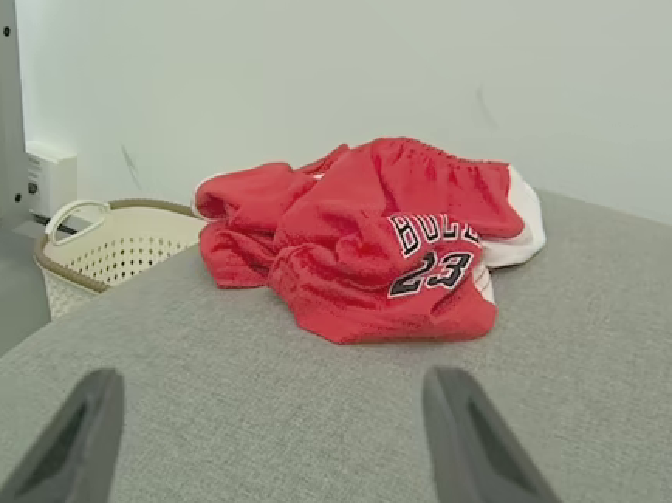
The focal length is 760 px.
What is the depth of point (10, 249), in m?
1.049
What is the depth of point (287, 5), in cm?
78.9
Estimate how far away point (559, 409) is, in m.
0.308
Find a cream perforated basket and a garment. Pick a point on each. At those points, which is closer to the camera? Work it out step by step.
Cream perforated basket: at (143, 232), depth ≈ 92.1 cm
Garment: at (377, 232), depth ≈ 34.6 cm
Depths: 34.6 < 92.1
Closer to the camera: garment
